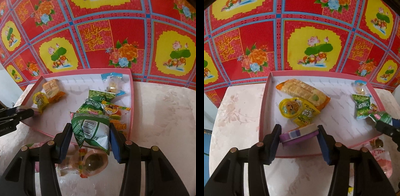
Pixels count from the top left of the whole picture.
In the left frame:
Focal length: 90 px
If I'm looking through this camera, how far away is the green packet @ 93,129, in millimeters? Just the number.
97

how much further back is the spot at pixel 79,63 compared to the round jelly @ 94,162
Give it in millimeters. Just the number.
110

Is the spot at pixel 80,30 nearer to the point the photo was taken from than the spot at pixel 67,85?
Yes

